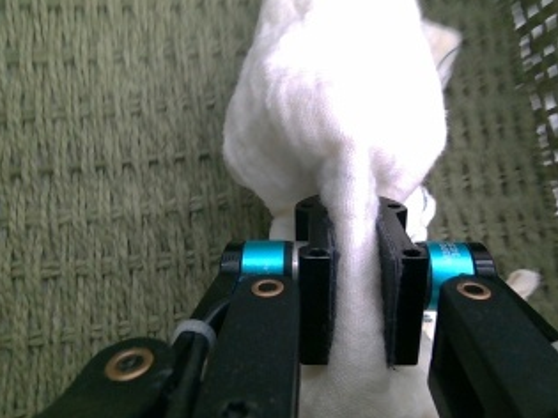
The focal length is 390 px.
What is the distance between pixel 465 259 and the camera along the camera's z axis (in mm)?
77

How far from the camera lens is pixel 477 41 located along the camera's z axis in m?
0.186

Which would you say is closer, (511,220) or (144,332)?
(144,332)

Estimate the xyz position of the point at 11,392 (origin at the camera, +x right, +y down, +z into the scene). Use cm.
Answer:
(-9.6, 6.6, 14.6)

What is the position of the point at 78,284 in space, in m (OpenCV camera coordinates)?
(-0.077, 0.029, 0.154)

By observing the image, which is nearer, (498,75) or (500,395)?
(500,395)

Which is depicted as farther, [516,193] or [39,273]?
[516,193]

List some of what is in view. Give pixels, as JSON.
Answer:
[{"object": "cloth", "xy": [342, 110]}]

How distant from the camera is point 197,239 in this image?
0.522 ft

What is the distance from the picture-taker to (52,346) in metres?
0.149

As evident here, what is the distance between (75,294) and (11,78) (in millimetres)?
92

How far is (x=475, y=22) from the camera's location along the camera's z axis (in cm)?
18.8

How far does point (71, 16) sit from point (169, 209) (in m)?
0.093

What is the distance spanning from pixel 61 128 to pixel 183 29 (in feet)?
0.217

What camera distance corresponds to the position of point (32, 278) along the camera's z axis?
151 millimetres

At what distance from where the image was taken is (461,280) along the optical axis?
70 millimetres

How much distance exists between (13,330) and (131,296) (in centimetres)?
4.2

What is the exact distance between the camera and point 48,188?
158 millimetres
